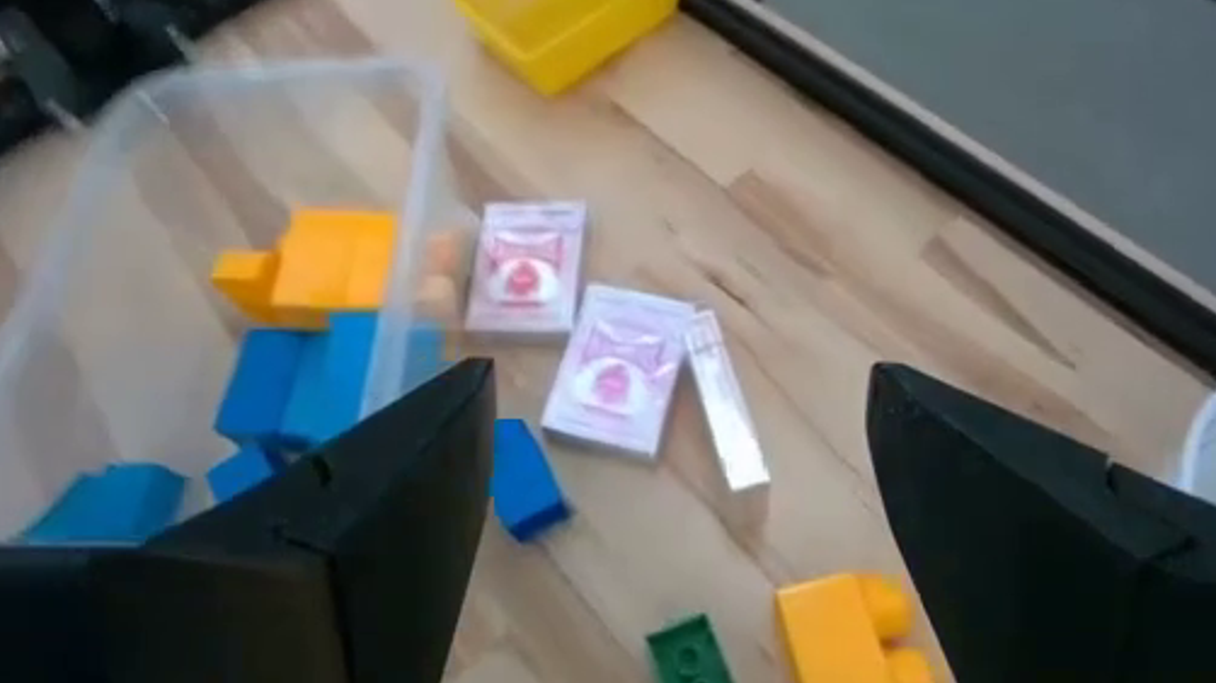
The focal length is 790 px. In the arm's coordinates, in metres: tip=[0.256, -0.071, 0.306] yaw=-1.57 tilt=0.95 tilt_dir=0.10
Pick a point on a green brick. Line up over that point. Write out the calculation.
Green brick: at (693, 652)
Spot straight below the gripper: (726, 658)
Offset right in the picture ≈ -0.014 m
Offset up in the picture ≈ 0.003 m
Picture right, in the arm's axes = (cos(yaw), sin(yaw)) = (cos(-1.57), sin(-1.57)) = (0.001, -1.000)
Picture up, in the arm's axes = (-sin(yaw), cos(yaw)) = (1.000, 0.001)
Move = offset right · picture right + offset up · picture up = -0.014 · (0.001, -1.000) + 0.003 · (1.000, 0.001) = (0.003, 0.014) m
Target = tip + move = (0.256, -0.071) + (0.003, 0.014) = (0.259, -0.057) m
Distance to move = √(0.003² + 0.014²) = 0.014 m
Already lined up (within 0.02 m)? 0.014 < 0.02, so yes
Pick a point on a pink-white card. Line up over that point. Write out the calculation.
Pink-white card: at (614, 388)
Spot straight below the gripper: (726, 658)
Offset right in the picture ≈ -0.051 m
Offset up in the picture ≈ 0.135 m
Picture right, in the arm's axes = (cos(yaw), sin(yaw)) = (cos(-1.57), sin(-1.57)) = (0.001, -1.000)
Picture up, in the arm's axes = (-sin(yaw), cos(yaw)) = (1.000, 0.001)
Move = offset right · picture right + offset up · picture up = -0.051 · (0.001, -1.000) + 0.135 · (1.000, 0.001) = (0.135, 0.051) m
Target = tip + move = (0.256, -0.071) + (0.135, 0.051) = (0.391, -0.020) m
Distance to move = √(0.135² + 0.051²) = 0.144 m
Already lined up (within 0.02 m)? 0.144 ≥ 0.02, so no
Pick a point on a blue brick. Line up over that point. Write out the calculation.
Blue brick: at (257, 391)
Spot straight below the gripper: (726, 658)
Offset right in the picture ≈ -0.253 m
Offset up in the picture ≈ 0.138 m
Picture right, in the arm's axes = (cos(yaw), sin(yaw)) = (cos(-1.57), sin(-1.57)) = (0.001, -1.000)
Picture up, in the arm's axes = (-sin(yaw), cos(yaw)) = (1.000, 0.001)
Move = offset right · picture right + offset up · picture up = -0.253 · (0.001, -1.000) + 0.138 · (1.000, 0.001) = (0.138, 0.253) m
Target = tip + move = (0.256, -0.071) + (0.138, 0.253) = (0.394, 0.182) m
Distance to move = √(0.138² + 0.253²) = 0.288 m
Already lined up (within 0.02 m)? 0.288 ≥ 0.02, so no
